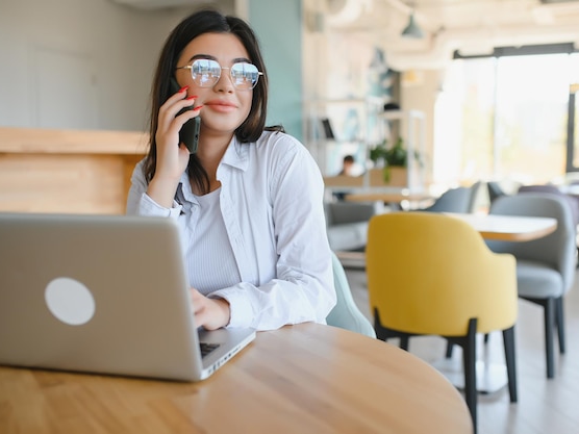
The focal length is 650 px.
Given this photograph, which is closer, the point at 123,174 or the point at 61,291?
the point at 61,291

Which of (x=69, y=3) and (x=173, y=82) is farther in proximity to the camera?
(x=69, y=3)

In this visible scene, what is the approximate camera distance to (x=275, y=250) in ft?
5.09

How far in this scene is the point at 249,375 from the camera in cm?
104

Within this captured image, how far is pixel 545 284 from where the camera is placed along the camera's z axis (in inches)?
137

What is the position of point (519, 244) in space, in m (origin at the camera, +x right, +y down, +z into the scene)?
(1.41, 0.17, 4.01)

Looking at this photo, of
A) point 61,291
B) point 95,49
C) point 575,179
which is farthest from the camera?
point 575,179

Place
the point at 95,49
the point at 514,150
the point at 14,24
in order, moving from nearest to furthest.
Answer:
the point at 14,24 < the point at 95,49 < the point at 514,150

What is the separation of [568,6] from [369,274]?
295 inches

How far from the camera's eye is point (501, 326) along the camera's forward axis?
2.93 metres

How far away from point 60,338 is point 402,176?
614cm

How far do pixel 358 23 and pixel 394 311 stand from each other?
827cm

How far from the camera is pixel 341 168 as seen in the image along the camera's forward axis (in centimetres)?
1044

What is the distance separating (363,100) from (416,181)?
1100 millimetres

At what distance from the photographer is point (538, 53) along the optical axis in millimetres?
11654

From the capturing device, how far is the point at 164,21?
9468 millimetres

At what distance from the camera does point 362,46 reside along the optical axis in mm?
11327

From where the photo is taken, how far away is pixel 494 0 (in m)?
9.44

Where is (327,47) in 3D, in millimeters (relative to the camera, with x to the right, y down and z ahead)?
(529, -2365, 9096)

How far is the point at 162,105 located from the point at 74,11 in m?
7.48

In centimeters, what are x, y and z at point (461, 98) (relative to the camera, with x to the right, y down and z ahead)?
(335, -231, 1269)

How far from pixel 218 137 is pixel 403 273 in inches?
60.6

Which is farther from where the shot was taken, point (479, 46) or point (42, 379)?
point (479, 46)
